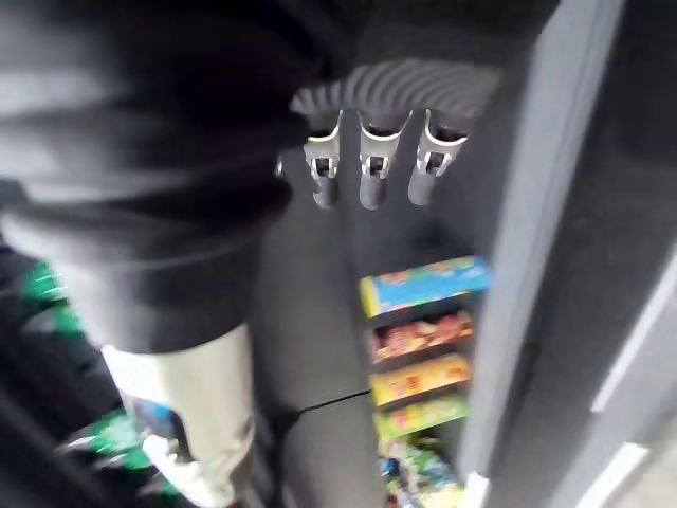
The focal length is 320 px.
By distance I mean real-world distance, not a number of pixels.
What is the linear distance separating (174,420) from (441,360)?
0.644 meters

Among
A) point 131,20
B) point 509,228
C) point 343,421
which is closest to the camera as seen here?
point 131,20

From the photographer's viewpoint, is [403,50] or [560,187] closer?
[403,50]

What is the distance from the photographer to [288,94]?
0.200 ft

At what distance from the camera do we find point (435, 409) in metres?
0.683

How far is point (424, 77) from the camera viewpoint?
0.228ft

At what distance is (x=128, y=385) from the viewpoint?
82 millimetres

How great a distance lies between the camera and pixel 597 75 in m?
0.285

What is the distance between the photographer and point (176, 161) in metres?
0.052

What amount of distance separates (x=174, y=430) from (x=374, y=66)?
4.11 inches

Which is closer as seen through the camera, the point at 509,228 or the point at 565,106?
the point at 565,106

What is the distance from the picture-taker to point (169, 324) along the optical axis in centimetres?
7.3

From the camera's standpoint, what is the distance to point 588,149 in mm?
317

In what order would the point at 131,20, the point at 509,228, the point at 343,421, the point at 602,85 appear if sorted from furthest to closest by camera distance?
1. the point at 343,421
2. the point at 509,228
3. the point at 602,85
4. the point at 131,20

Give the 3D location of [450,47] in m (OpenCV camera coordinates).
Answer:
(0.024, -0.043, 0.063)

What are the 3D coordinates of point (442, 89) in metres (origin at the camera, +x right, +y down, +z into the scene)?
(0.026, -0.041, 0.074)

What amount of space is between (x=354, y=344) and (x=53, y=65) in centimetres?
79.2

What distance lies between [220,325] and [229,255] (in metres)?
0.021

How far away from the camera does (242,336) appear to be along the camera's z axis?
0.291 ft

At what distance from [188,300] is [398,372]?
2.146 ft

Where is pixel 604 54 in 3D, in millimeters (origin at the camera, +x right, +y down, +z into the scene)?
(240, -185, 275)

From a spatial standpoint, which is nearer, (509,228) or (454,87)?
(454,87)

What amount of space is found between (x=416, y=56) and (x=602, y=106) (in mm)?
347
